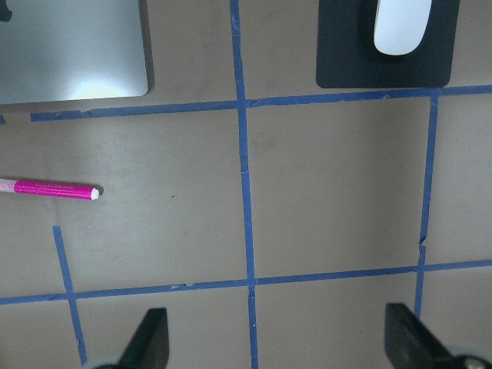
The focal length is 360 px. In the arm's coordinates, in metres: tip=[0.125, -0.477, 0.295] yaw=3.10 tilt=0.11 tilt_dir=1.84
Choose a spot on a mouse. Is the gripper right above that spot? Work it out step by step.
Mouse: at (400, 23)
Spot straight below the gripper: (249, 183)
Offset right in the image ≈ 0.170 m
Offset up in the image ≈ 0.185 m
Image right, in the arm's axes = (cos(yaw), sin(yaw)) = (cos(3.10), sin(3.10)) = (-0.999, 0.042)
Image up, in the arm's axes = (-sin(yaw), cos(yaw)) = (-0.042, -0.999)
Move = offset right × image right + offset up × image up = 0.170 × (-0.999, 0.042) + 0.185 × (-0.042, -0.999) = (-0.178, -0.178) m
New position = tip + move = (0.125, -0.477) + (-0.178, -0.178) = (-0.053, -0.655) m
Length of the move = √((-0.178)² + (-0.178)²) = 0.252 m
Lined up (within 0.02 m)? 0.252 ≥ 0.02, so no
